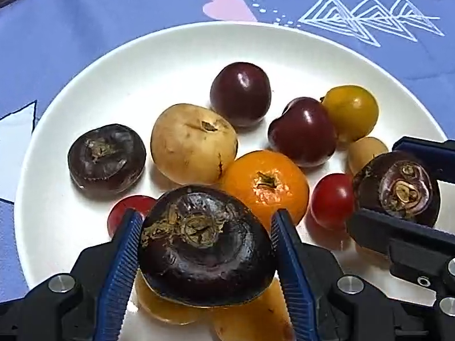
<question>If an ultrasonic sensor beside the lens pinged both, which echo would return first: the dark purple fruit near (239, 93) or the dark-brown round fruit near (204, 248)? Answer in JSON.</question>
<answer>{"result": "the dark-brown round fruit"}</answer>
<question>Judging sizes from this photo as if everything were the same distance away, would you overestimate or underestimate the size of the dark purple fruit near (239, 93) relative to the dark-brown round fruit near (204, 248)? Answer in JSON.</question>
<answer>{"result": "underestimate"}</answer>
